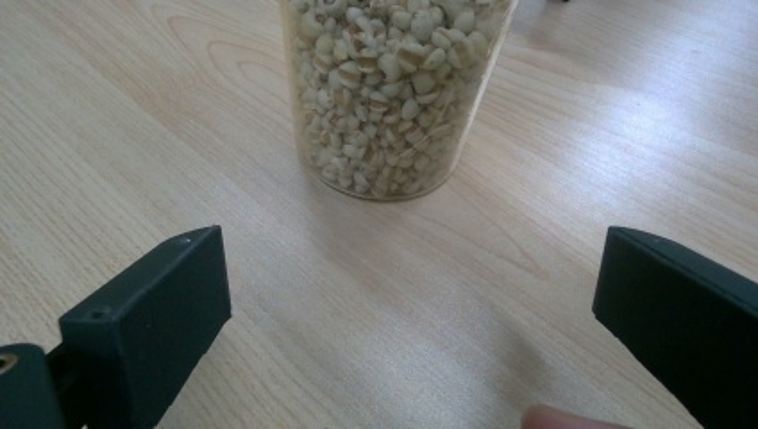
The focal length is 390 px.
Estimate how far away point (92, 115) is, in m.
0.164
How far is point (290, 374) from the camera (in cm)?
11.2
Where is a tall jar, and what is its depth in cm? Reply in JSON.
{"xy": [390, 58], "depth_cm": 10.3}
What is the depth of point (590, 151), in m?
0.176
